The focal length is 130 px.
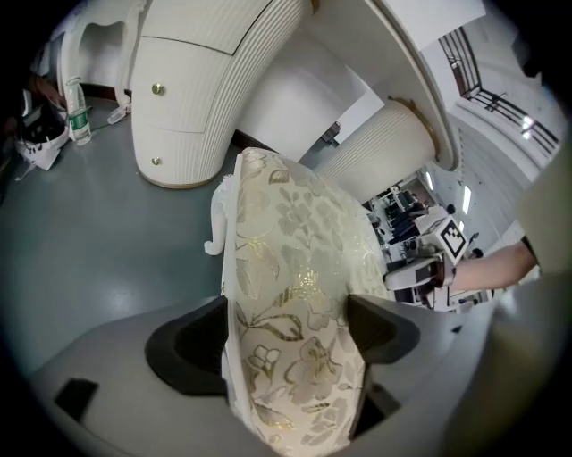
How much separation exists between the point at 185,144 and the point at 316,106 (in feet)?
2.21

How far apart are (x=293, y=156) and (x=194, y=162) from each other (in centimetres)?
65.1

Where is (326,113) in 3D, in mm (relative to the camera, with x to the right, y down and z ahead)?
(206, -644, 602)

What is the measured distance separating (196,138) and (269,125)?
1.721 feet

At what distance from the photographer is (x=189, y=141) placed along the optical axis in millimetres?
310

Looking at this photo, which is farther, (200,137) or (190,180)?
(190,180)

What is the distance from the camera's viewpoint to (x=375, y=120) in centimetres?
35.3

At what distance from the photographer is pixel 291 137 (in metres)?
0.74

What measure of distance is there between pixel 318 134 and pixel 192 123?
692 millimetres

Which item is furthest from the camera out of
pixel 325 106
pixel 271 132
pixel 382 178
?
pixel 271 132

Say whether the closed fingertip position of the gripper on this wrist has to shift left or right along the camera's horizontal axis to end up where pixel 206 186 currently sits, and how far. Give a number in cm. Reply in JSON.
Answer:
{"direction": "left", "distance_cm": 36.0}

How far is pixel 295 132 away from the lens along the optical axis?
715mm

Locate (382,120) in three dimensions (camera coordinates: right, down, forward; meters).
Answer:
(0.322, -0.378, 0.338)

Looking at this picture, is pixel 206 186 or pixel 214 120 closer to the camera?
pixel 214 120

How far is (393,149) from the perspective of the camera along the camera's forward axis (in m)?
0.37

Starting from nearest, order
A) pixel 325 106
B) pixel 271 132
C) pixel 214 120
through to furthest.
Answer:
pixel 214 120
pixel 325 106
pixel 271 132

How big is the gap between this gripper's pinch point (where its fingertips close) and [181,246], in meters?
0.43

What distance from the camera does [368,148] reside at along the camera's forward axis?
407mm

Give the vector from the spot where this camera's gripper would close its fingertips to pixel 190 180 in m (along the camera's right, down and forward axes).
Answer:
(-0.396, -0.243, 0.332)

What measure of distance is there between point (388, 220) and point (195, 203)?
5.25m

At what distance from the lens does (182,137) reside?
28.7 cm

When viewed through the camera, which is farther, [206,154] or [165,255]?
[206,154]

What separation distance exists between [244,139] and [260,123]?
5.84 inches

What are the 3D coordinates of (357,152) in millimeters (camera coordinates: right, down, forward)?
(251, -288, 433)

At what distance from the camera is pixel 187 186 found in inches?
17.63

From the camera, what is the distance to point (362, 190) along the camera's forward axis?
53.1 cm
